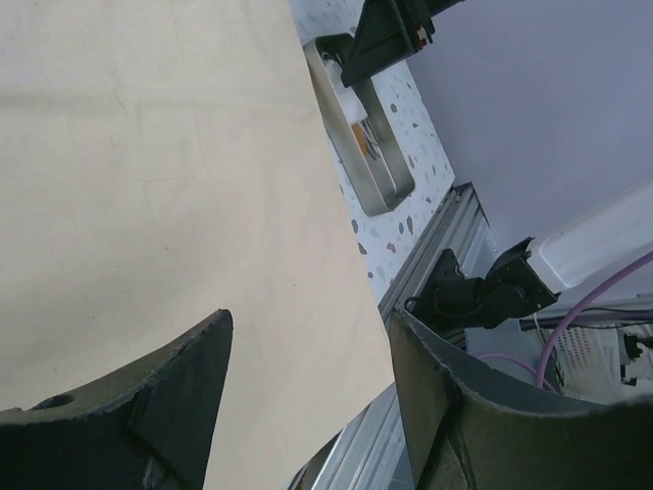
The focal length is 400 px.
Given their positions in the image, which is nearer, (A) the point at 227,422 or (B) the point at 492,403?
(B) the point at 492,403

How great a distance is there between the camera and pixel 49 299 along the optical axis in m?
0.209

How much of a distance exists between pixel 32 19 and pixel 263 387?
27.7 centimetres

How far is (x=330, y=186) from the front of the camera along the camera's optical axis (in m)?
0.412

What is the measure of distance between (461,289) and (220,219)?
1.035ft

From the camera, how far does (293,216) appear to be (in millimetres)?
362

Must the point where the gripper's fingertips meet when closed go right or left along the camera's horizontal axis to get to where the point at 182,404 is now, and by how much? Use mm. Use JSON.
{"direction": "left", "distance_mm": 28}

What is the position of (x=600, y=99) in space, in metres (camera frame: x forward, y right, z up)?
(0.567, 0.385, 0.215)

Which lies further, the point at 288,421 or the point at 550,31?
the point at 550,31

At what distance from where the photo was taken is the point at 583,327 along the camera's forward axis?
80.3 centimetres

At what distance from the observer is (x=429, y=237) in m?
0.571

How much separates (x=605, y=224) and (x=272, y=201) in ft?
1.005

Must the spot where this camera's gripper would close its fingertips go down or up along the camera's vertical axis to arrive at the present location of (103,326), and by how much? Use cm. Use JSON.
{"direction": "down", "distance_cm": 2.0}

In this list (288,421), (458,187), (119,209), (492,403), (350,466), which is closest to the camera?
(492,403)

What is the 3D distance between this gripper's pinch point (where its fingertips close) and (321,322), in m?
0.220

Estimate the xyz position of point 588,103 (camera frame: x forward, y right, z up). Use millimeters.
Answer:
(576, 374, 212)

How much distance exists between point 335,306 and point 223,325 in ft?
0.826

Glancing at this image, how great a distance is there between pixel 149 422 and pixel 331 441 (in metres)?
0.303

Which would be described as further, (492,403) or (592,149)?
(592,149)

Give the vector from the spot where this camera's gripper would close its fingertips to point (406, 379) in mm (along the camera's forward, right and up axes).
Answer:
(-29, 30, -15)

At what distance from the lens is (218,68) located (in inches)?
12.93

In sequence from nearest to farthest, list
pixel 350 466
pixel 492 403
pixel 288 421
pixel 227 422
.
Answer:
1. pixel 492 403
2. pixel 227 422
3. pixel 288 421
4. pixel 350 466

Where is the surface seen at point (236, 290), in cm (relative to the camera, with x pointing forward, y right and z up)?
(30.0, -7.3, -3.2)

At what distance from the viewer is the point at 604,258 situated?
0.377 metres

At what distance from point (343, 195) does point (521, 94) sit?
1.234 feet

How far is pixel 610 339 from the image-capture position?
0.921 m

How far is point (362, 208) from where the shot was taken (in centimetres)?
45.6
